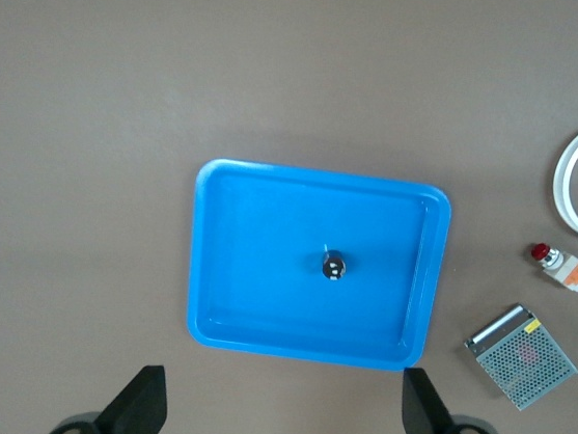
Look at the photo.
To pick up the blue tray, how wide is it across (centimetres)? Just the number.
33
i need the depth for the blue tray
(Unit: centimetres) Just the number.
56
